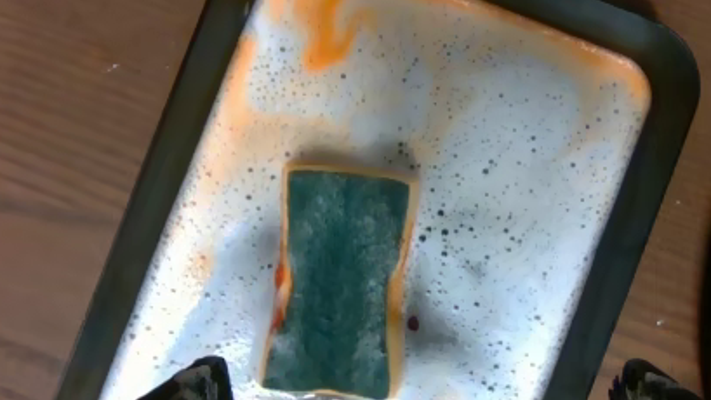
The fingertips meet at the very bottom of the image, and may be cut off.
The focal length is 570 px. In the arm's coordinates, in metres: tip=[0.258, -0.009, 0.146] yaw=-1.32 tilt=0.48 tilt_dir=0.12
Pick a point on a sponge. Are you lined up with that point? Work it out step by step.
Sponge: at (341, 279)
Going straight down, the gripper lands at: (396, 280)
Offset right in the picture ≈ -0.022 m
Offset up in the picture ≈ 0.000 m
Picture right, in the arm's axes = (cos(yaw), sin(yaw)) = (cos(-1.32), sin(-1.32)) = (0.248, -0.969)
Picture up, in the arm's axes = (-sin(yaw), cos(yaw)) = (0.969, 0.248)
Move = offset right × picture right + offset up × picture up = -0.022 × (0.248, -0.969) + 0.000 × (0.969, 0.248) = (-0.005, 0.021) m
Target = tip + move = (0.258, -0.009) + (-0.005, 0.021) = (0.253, 0.012) m
Distance to move = √((-0.005)² + 0.021²) = 0.022 m
Lined up (within 0.02 m)? 0.022 ≥ 0.02, so no
